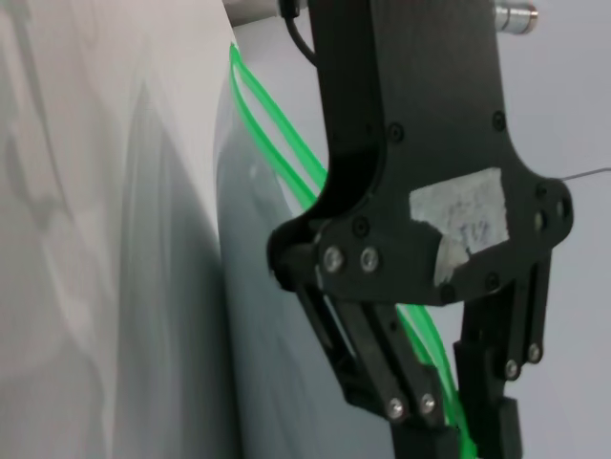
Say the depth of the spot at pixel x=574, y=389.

about 46.6 cm

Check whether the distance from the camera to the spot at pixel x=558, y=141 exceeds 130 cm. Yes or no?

no

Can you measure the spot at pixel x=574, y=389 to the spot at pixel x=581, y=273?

about 9.9 cm

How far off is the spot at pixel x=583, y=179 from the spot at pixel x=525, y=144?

about 6.1 cm

